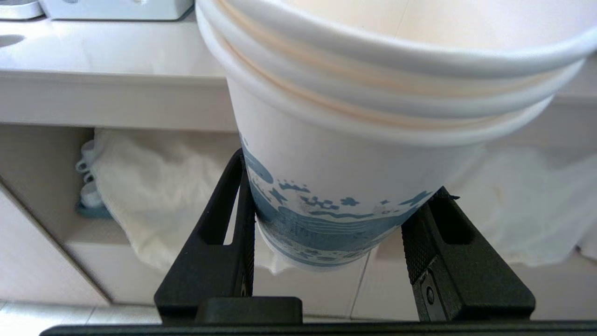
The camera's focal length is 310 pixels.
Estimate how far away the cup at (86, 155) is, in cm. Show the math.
Real size ≈ 9.9 cm
Edges: (81, 173), (92, 140)
Size in the image = √((92 - 81)² + (173 - 140)²) = 35 px
Distance = focal length · real size / size in the image = 310 · 9.9 / 35 = 87.7 cm
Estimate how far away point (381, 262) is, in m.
0.79
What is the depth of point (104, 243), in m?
0.81
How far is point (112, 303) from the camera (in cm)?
103.4
